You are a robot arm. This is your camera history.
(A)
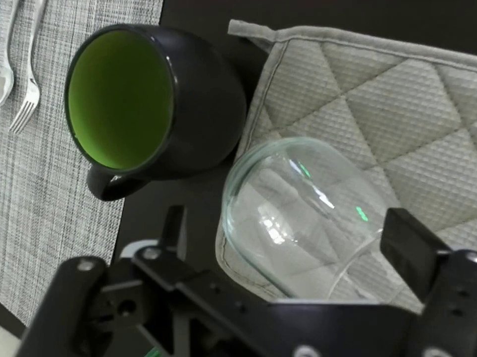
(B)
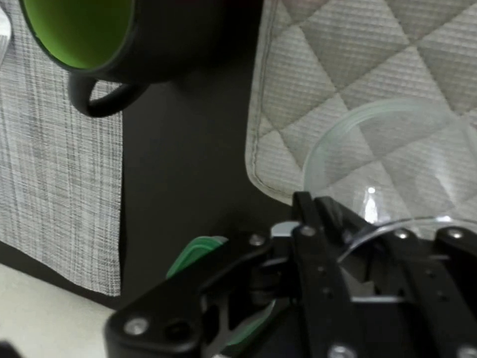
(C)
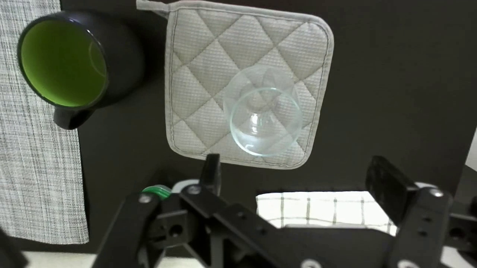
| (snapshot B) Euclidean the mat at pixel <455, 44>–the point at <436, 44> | 11mm |
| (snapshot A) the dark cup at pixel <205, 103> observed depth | 214mm |
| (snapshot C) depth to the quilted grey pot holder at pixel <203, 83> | 365mm |
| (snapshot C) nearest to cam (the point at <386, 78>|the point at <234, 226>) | the point at <234, 226> |
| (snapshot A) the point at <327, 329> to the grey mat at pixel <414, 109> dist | 194mm |
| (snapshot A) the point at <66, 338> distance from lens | 79mm |
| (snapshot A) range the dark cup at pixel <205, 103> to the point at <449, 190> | 162mm |
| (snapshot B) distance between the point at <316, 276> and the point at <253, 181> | 210mm |
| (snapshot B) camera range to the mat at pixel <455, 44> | 213mm |
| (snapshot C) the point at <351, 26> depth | 335mm |
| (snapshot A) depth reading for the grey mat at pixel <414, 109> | 240mm |
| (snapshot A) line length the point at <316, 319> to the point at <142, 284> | 52mm |
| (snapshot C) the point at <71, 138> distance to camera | 406mm |
